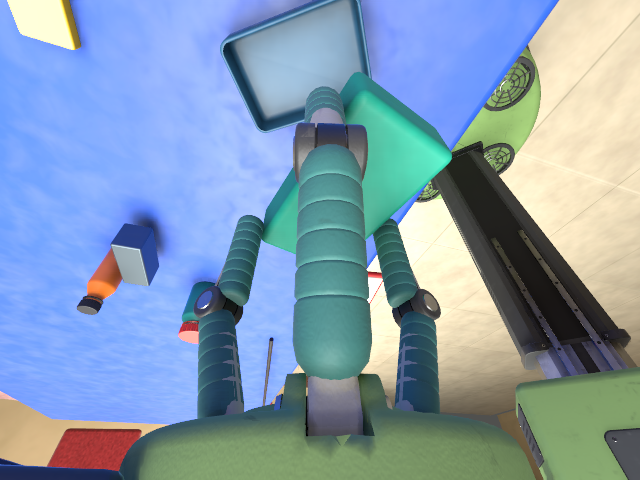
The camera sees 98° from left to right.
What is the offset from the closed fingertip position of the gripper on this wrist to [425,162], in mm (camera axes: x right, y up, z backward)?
(43, 15, 16)

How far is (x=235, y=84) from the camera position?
27.3 cm

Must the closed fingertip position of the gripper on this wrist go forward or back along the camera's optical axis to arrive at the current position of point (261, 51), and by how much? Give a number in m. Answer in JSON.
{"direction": "forward", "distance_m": 0.146}

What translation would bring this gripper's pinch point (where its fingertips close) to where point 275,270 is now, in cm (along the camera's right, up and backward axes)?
(-8.7, -7.6, -41.4)

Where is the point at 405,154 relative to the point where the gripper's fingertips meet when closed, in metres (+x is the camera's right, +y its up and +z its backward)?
(0.034, 0.018, 0.019)

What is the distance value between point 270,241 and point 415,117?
90 mm

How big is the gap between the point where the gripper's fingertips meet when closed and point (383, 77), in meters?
0.239

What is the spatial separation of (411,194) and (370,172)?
0.077 ft

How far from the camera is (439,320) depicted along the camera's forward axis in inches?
89.93

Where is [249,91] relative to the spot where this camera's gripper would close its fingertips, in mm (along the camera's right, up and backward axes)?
(-76, 144, -169)

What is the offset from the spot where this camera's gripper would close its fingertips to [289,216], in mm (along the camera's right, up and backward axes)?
(-15, -5, -5)

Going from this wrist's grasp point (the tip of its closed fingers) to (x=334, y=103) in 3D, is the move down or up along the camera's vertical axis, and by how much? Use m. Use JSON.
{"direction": "up", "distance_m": 0.028}

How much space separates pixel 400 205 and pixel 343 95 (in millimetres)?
54

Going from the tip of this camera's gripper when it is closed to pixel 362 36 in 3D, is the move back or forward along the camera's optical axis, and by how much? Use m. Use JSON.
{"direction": "forward", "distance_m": 0.116}

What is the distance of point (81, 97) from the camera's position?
30.9cm

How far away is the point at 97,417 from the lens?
4.867 ft

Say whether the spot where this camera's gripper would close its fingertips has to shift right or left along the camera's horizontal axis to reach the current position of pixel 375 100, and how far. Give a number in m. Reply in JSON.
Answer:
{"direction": "right", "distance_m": 0.020}

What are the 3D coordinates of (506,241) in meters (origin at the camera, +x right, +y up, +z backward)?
(0.438, -0.004, -0.651)

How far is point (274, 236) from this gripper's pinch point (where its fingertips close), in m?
0.032

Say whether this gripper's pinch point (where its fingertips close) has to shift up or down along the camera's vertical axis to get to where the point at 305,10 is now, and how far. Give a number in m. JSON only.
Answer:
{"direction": "up", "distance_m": 0.175}
